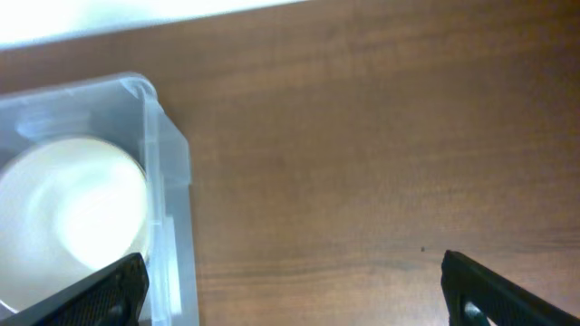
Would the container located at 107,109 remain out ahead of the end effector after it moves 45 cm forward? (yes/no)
no

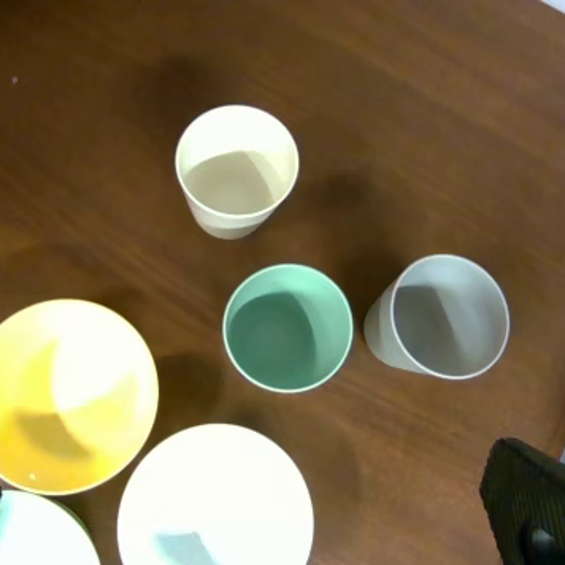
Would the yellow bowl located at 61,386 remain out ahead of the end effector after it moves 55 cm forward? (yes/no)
no

